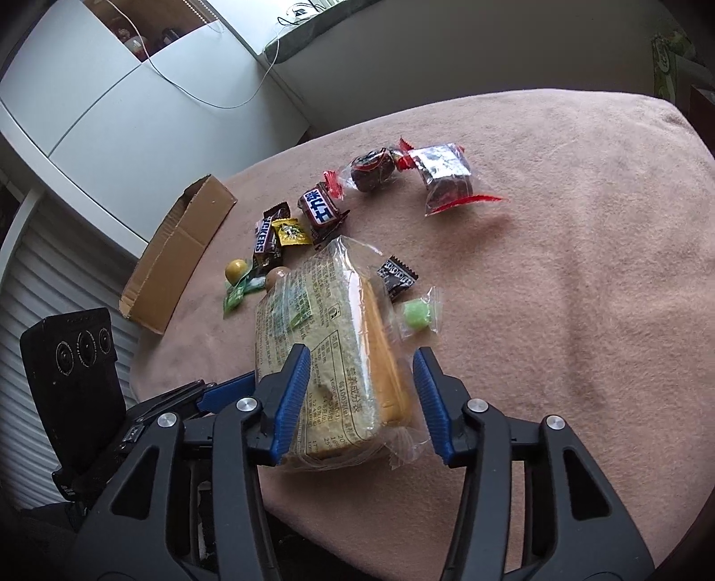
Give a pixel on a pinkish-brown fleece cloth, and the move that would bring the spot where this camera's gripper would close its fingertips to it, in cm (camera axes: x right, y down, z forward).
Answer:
(559, 277), offset (10.5, -3.9, -1.1)

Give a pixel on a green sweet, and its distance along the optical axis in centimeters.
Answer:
(418, 315), 14.4 centimeters

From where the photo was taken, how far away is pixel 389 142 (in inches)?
10.31

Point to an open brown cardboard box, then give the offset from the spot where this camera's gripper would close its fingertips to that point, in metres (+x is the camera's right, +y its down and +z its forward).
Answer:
(179, 255), offset (-0.259, -0.076, 0.205)

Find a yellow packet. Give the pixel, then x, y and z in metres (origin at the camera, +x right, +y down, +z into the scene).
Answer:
(291, 233), at (-0.062, -0.045, 0.243)

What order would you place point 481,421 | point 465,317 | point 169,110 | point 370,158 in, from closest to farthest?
point 481,421 → point 465,317 → point 370,158 → point 169,110

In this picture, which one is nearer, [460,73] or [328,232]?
[328,232]

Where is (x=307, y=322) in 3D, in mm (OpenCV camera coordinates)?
(-25, 19, 129)

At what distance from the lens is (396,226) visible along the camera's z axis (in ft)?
0.650

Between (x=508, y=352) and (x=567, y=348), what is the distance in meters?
0.031

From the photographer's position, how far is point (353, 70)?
23.28 inches

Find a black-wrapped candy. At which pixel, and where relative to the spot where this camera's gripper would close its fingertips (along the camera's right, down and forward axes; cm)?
(398, 277), offset (2.3, -3.9, 3.7)

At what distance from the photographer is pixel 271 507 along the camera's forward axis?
128 millimetres

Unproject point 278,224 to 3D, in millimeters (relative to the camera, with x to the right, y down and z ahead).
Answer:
(-78, -57, 256)

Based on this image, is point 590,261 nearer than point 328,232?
Yes

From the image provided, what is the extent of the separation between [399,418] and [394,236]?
0.129m

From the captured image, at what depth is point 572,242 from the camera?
121 millimetres

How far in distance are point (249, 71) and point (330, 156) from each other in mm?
618

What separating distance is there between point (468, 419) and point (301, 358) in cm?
6.5

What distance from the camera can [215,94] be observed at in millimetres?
519

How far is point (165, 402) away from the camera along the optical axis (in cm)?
15.0

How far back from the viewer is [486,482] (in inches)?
1.75
